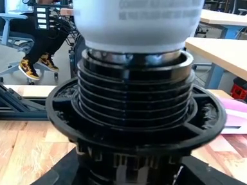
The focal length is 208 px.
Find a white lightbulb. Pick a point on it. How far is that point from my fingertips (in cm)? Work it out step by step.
Where the fingertips would meet: pixel (122, 153), depth ≈ 10.9 cm
White lightbulb: pixel (135, 18), depth ≈ 5.4 cm
Forward = object depth - fingertip depth = 5.4 - 10.9 = -5.5 cm
Right of the fingertips ≈ -0.2 cm
Down from the fingertips ≈ -4.4 cm
Total distance = √(forward² + right² + down²) = √((-5.5)² + (-0.2)² + (-4.4)²) = 7.0 cm
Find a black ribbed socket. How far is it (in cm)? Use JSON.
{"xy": [132, 90], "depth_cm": 6.0}
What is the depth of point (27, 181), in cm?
28.0
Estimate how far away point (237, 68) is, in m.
0.615
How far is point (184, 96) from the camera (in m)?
0.066
